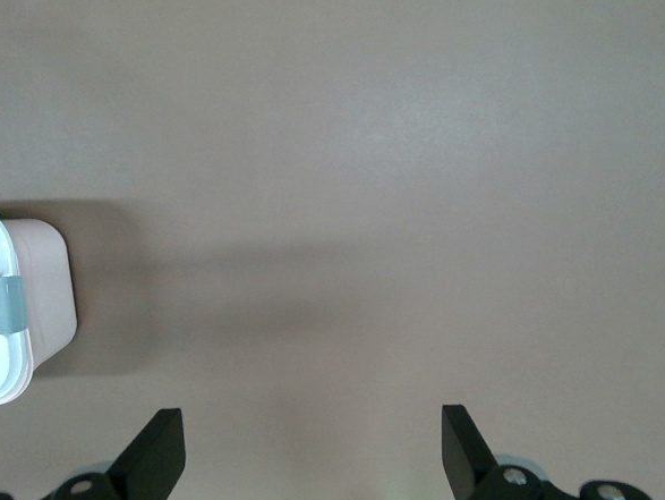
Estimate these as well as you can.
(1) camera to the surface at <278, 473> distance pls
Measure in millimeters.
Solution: 689 millimeters
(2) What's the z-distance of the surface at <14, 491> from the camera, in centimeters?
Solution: 72.3 centimeters
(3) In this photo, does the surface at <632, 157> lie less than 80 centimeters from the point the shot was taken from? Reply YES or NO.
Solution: YES
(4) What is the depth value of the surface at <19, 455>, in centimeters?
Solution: 71.1 centimeters
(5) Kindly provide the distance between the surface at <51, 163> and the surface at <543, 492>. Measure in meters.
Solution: 0.711 meters
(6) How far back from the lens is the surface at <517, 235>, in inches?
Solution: 23.7 inches
